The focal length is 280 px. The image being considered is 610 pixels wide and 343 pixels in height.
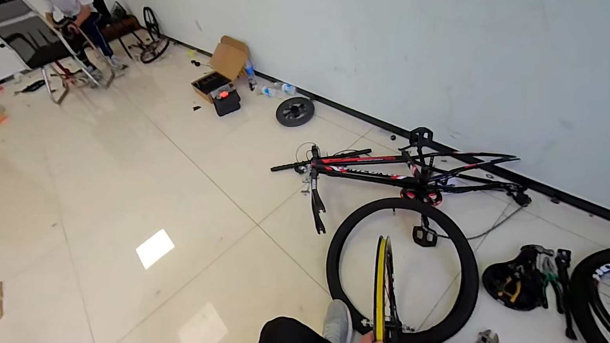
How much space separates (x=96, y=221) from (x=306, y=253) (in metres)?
1.286

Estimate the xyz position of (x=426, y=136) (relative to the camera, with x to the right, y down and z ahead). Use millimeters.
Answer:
(525, -151, 1223)

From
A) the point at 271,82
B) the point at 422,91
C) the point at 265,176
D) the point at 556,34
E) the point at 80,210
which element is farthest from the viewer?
the point at 271,82

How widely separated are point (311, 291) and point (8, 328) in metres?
1.435

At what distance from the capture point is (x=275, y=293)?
117.4 cm

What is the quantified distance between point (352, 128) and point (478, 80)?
69.1 centimetres

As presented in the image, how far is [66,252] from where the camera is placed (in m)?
1.562

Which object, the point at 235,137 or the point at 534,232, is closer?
the point at 534,232

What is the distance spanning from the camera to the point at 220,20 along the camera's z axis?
2.433 m

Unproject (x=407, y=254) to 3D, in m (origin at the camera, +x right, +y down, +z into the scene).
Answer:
(0.421, 0.342, 1.165)

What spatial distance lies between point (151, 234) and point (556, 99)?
1838mm

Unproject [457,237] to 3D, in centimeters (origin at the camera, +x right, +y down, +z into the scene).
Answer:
(56.1, 24.5, 104.5)

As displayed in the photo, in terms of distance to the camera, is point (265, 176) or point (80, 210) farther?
point (80, 210)

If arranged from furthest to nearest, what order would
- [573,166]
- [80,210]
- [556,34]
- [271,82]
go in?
[271,82] > [80,210] > [573,166] > [556,34]

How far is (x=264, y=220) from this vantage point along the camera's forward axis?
140.0cm

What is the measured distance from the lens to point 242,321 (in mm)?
1137

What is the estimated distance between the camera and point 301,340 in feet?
1.872

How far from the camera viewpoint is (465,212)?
3.866ft

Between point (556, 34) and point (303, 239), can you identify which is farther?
point (303, 239)

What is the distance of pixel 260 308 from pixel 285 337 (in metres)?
0.631

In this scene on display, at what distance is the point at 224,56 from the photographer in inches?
92.44

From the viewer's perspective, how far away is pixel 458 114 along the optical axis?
4.353 ft

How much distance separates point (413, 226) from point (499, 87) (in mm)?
670
